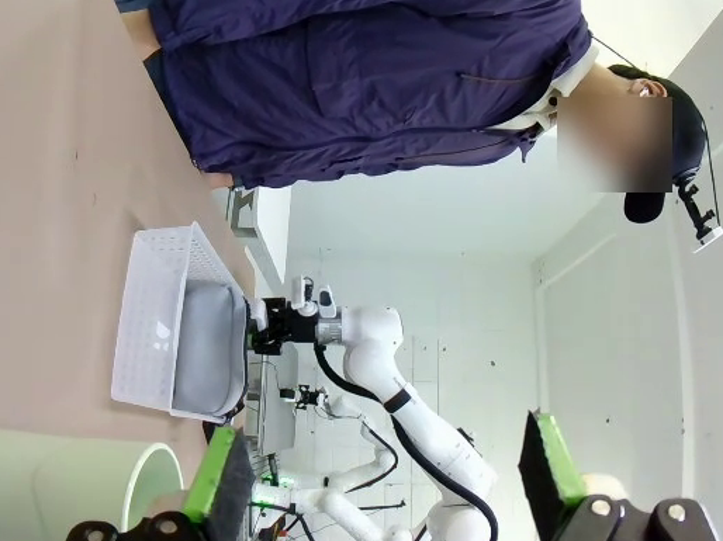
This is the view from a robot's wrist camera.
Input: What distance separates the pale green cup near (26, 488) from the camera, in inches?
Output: The distance between the lens and the pale green cup near (26, 488) is 7.5 inches.
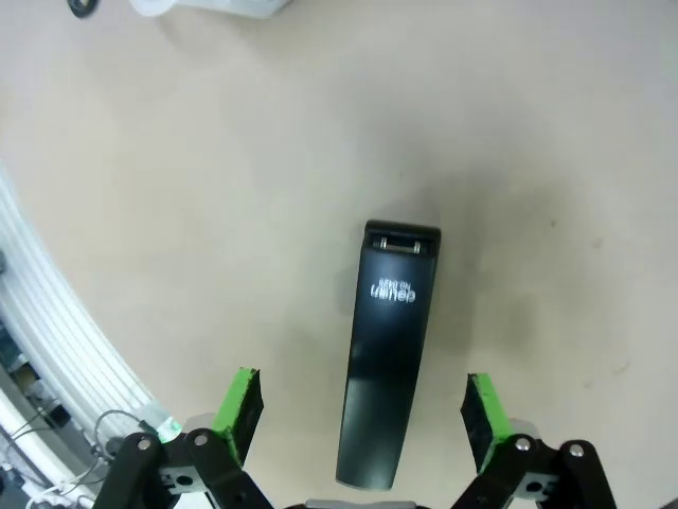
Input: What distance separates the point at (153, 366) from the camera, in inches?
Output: The distance between the lens and the point at (153, 366) is 9.3 inches.
